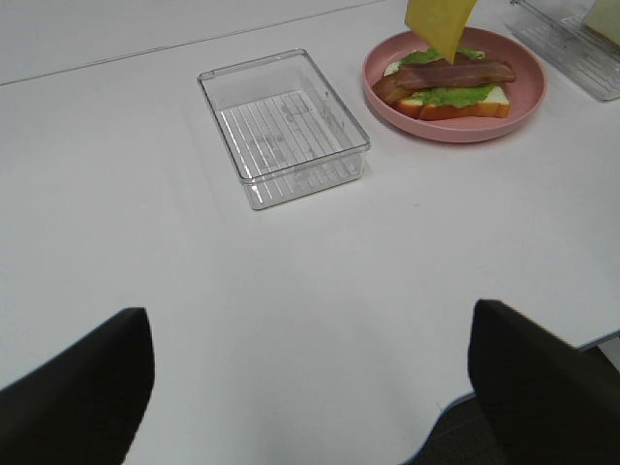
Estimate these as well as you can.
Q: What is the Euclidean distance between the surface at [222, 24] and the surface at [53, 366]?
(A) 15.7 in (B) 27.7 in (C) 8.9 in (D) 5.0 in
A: B
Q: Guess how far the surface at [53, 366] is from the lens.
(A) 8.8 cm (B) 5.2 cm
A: A
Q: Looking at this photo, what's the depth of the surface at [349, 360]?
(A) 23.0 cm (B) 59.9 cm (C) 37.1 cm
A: C
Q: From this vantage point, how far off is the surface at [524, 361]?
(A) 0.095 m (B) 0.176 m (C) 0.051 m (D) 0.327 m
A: A
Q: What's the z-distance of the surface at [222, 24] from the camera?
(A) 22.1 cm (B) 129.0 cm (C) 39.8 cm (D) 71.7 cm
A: D
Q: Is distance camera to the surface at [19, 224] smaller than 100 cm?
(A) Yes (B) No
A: A
